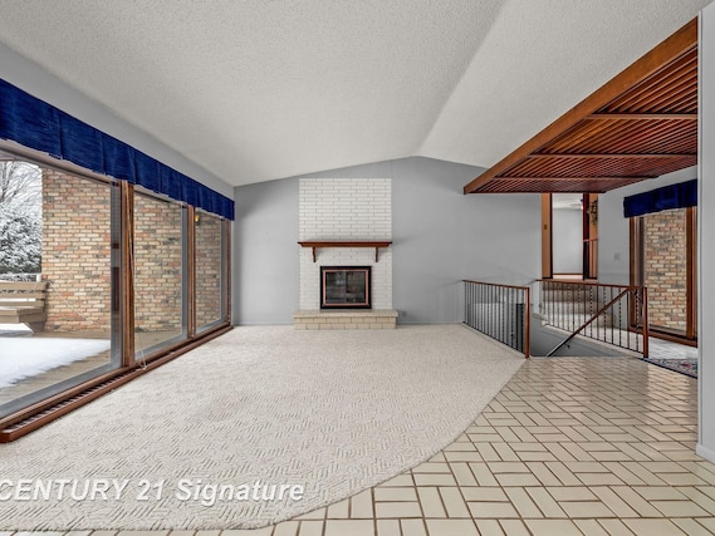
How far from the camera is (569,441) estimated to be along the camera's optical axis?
2.58 metres

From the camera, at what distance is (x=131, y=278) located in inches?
164

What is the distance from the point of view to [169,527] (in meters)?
1.76

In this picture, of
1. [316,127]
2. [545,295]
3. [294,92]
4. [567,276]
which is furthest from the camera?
[567,276]

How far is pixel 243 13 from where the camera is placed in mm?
2735

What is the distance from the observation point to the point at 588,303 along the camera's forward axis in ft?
26.0

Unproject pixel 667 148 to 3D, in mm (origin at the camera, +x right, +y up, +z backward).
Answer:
(3617, 1391, -4737)

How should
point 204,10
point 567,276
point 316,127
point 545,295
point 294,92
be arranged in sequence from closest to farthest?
1. point 204,10
2. point 294,92
3. point 316,127
4. point 545,295
5. point 567,276

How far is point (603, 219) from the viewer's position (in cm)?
711

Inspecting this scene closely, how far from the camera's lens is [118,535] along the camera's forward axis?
1720mm

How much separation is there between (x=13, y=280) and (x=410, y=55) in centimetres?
374

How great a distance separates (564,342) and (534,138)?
311 centimetres

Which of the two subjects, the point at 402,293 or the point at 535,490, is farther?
the point at 402,293

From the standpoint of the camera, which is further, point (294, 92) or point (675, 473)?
point (294, 92)

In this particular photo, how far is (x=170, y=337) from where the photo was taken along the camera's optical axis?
557 centimetres

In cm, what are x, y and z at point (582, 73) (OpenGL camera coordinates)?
(215, 186, -389)

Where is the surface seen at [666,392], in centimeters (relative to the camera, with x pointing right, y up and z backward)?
(269, -108, -354)

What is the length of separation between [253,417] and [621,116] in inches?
159

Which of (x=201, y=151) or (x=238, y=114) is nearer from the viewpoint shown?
(x=238, y=114)

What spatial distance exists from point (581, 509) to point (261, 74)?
3.81m

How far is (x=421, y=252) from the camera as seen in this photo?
7.63 m

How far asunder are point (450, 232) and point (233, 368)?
15.7 ft

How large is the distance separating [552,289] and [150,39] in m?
7.73
